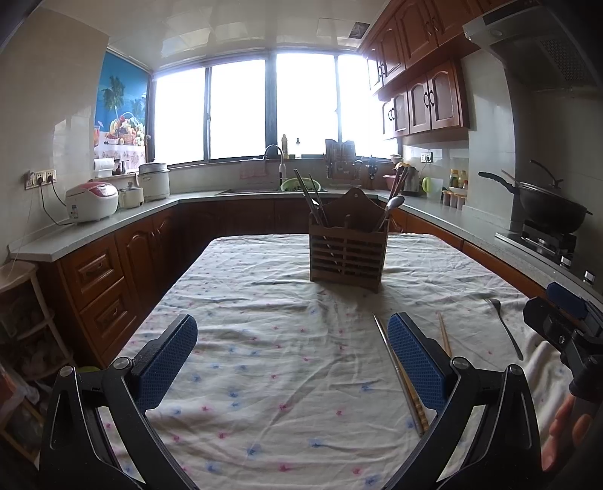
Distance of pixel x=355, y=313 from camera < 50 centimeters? yes
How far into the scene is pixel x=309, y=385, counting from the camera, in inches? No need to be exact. roughly 9 inches
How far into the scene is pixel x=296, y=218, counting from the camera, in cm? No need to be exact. roughly 157 centimeters
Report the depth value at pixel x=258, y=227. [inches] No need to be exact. roughly 63 inches
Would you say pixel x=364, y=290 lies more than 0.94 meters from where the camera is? no
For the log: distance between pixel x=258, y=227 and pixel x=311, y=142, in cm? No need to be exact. roughly 109 centimeters
